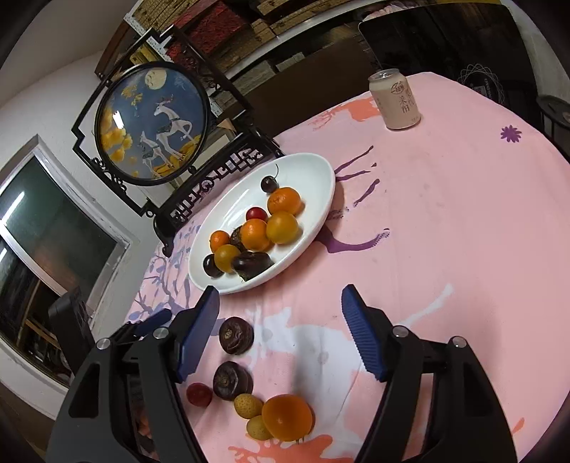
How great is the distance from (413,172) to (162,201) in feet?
5.152

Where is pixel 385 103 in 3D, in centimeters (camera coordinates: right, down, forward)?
(15.2, -19.0, 25.4)

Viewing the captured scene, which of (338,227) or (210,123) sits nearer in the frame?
(338,227)

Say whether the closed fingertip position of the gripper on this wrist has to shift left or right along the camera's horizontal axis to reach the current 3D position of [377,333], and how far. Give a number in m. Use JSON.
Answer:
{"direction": "right", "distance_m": 0.037}

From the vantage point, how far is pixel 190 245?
1.469ft

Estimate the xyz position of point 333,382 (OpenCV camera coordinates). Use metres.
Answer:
(0.039, 0.114, 0.135)

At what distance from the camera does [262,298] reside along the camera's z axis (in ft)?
0.770

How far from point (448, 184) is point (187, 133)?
0.497 meters

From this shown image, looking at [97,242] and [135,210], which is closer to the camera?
[135,210]

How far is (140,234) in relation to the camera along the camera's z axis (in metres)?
1.231

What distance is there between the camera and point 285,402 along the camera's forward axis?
120mm

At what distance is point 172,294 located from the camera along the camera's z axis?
1.204ft

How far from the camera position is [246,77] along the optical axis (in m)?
0.957

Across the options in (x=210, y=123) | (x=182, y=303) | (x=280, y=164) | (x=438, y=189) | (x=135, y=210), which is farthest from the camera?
(x=135, y=210)

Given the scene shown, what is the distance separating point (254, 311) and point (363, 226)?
0.485 feet

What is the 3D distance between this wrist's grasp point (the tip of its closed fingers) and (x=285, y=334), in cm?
8.5

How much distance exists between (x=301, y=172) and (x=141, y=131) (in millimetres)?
388

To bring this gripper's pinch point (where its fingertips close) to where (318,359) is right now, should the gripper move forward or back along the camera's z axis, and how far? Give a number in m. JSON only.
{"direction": "forward", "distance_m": 0.026}

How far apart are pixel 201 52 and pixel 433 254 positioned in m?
0.526

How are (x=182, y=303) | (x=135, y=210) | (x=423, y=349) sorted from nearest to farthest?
(x=423, y=349) → (x=182, y=303) → (x=135, y=210)

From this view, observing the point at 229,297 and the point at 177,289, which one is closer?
the point at 229,297

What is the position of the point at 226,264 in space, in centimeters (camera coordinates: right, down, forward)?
(-7.0, 4.0, 26.7)

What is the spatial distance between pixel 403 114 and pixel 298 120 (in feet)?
2.947

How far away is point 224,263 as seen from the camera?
0.267 meters

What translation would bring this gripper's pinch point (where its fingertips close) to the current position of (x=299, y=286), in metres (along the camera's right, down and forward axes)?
(0.016, 0.019, 0.089)

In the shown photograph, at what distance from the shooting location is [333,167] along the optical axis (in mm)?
315

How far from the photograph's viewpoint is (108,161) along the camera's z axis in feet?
1.309
